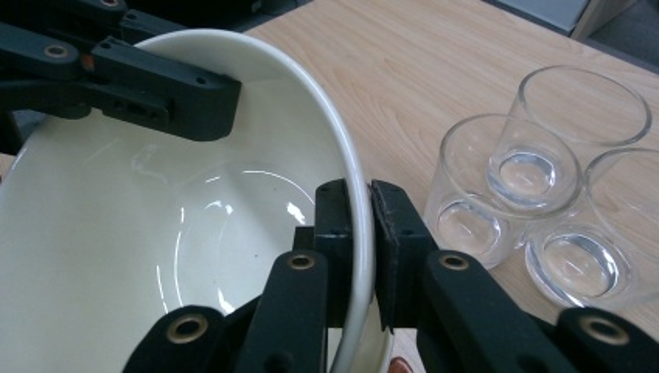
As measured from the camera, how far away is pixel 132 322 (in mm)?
140

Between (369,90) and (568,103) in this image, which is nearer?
(568,103)

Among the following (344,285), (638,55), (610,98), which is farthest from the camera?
(638,55)

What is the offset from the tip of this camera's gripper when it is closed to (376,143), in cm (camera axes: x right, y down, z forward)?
(3.5, -4.5, 19.4)

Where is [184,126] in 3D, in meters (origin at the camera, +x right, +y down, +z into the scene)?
(-0.039, -0.016, 0.091)

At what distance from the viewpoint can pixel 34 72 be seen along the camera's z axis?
3.49 inches

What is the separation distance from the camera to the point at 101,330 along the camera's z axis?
0.417ft

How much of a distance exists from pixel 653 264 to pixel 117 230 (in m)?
0.320

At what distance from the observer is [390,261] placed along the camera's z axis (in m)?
0.072

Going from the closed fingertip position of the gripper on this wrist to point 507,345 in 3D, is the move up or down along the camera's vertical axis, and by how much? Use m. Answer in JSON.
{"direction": "down", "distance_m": 0.016}

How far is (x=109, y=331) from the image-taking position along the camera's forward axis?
130 mm

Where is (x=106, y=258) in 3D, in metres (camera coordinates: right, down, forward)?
(-0.088, 0.029, 0.133)

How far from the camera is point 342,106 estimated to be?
1.108ft

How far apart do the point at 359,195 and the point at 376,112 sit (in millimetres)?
266

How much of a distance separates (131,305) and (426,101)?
0.974 ft

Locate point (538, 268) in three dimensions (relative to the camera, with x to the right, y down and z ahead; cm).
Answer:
(14.1, 5.5, 22.5)

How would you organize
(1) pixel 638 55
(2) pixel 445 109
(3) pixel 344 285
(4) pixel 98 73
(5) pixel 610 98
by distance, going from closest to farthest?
1. (3) pixel 344 285
2. (4) pixel 98 73
3. (5) pixel 610 98
4. (2) pixel 445 109
5. (1) pixel 638 55

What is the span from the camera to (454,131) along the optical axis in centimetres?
20.0

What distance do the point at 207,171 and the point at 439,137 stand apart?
22.4 cm

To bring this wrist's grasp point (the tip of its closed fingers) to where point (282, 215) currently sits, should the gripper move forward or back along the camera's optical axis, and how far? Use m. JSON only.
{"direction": "forward", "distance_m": 0.042}

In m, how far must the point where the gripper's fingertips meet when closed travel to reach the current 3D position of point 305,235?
0.031

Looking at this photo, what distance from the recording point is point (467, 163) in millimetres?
228

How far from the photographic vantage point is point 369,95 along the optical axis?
0.344 m

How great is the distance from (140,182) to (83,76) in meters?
0.052

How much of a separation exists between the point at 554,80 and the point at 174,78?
243 mm

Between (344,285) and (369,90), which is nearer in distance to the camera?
(344,285)

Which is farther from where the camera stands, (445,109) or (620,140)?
(445,109)
